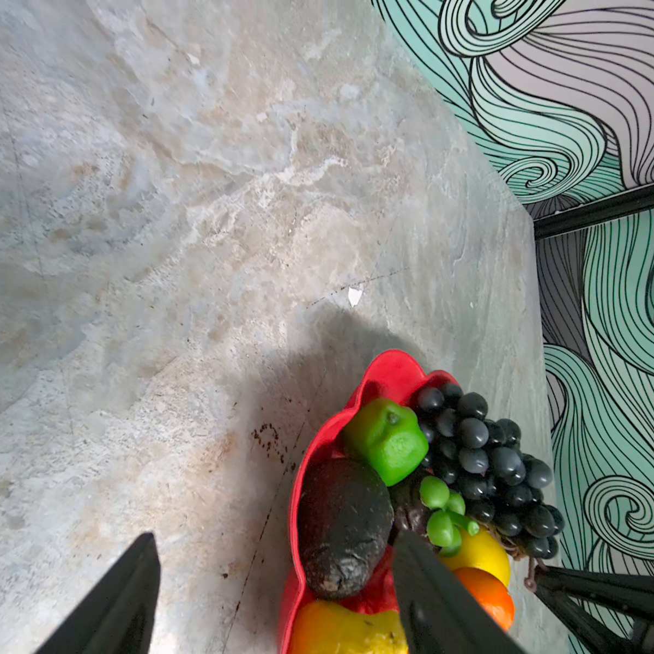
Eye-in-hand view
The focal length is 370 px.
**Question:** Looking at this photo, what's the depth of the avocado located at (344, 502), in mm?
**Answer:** 191

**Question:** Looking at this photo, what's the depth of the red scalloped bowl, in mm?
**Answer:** 258

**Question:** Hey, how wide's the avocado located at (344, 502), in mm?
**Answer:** 51

